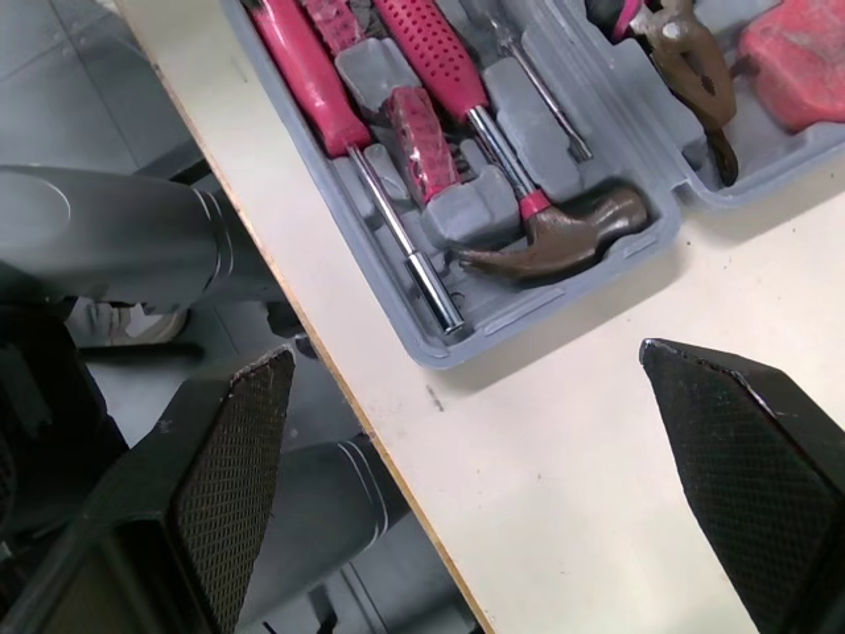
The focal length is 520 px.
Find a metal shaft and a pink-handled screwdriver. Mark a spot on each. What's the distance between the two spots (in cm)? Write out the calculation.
Metal shaft: pixel (417, 263), depth ≈ 20.6 cm
Pink-handled screwdriver: pixel (295, 46), depth ≈ 22.3 cm
Offset across the image ≈ 11.0 cm
Depth offset = 22.3 - 20.6 = 1.7 cm
Distance = √(offset across the image² + depth offset²) = √(11.0² + 1.7²) = 11.1 cm
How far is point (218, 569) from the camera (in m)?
0.066
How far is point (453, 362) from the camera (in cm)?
19.6
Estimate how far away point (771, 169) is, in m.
0.197
